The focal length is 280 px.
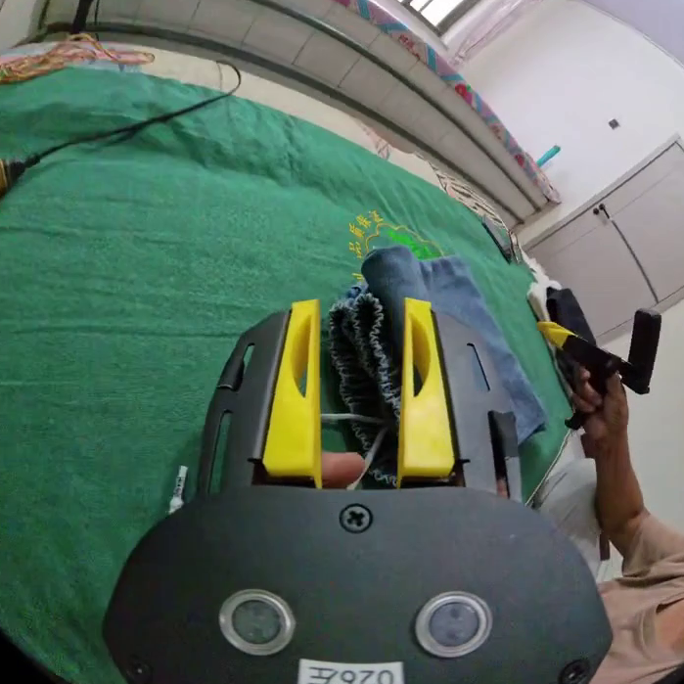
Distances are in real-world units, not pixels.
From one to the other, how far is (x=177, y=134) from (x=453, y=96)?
134.3cm

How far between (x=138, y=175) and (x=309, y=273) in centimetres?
22.5

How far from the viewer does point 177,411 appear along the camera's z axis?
18.1cm

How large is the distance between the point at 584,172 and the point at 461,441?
9.694ft

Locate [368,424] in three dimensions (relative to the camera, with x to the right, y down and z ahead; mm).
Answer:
(23, 75, 247)

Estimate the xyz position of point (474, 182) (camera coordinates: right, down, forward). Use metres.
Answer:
(0.888, -1.064, 1.522)

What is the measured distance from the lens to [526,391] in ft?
1.27

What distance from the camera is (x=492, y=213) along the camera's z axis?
1021mm

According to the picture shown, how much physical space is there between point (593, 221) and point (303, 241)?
271.4 centimetres

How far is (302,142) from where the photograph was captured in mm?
379

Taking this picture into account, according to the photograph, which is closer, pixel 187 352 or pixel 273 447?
pixel 273 447

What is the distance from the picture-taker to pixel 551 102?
148.6 cm

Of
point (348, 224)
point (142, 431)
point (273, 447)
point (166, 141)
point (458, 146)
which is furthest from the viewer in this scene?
point (458, 146)

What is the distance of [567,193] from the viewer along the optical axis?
170.8cm

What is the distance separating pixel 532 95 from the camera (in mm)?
1590

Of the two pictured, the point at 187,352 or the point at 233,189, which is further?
the point at 233,189

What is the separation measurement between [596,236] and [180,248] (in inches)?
111.55

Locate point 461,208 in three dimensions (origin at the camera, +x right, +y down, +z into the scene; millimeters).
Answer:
(346, -383, 692)

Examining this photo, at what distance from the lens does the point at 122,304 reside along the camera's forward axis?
17.8 centimetres

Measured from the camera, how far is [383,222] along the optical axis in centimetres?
43.6

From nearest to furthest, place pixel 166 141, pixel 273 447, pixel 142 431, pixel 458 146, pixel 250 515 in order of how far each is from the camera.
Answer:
pixel 250 515
pixel 273 447
pixel 142 431
pixel 166 141
pixel 458 146

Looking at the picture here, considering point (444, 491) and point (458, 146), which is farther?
point (458, 146)

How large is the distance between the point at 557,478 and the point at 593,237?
2425mm
